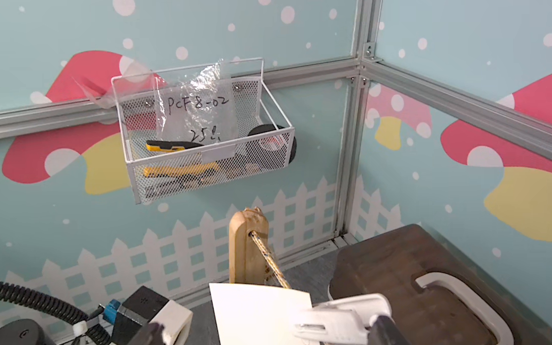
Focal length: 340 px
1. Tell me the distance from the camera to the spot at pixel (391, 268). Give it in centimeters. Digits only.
53.0
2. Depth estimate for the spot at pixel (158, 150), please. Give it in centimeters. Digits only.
46.5
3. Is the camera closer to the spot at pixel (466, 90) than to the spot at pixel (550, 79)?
no
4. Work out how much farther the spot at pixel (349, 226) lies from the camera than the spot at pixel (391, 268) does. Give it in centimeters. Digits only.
39.5
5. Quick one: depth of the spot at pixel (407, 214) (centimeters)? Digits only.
72.9
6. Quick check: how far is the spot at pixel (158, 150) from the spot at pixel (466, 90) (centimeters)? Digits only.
48.3
